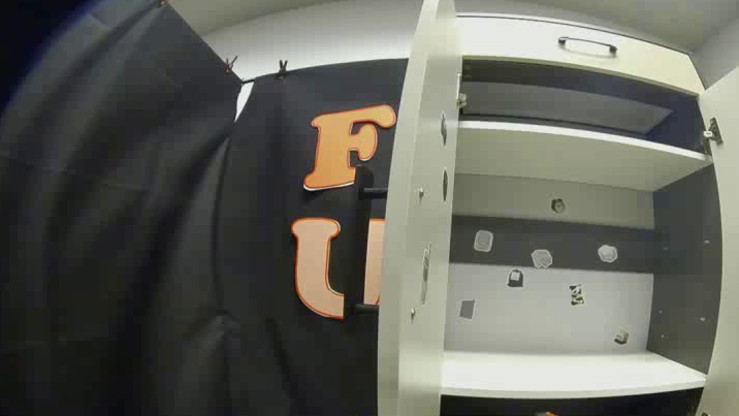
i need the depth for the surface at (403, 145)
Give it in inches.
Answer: 9.3 inches.
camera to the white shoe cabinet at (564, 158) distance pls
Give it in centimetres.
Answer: 56.4 centimetres.
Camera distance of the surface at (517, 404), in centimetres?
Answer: 56.0 centimetres.
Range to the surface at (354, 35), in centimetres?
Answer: 133.3 centimetres.
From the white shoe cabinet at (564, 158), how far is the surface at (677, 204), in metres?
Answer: 0.295 metres.
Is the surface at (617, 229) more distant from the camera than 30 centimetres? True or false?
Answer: True.
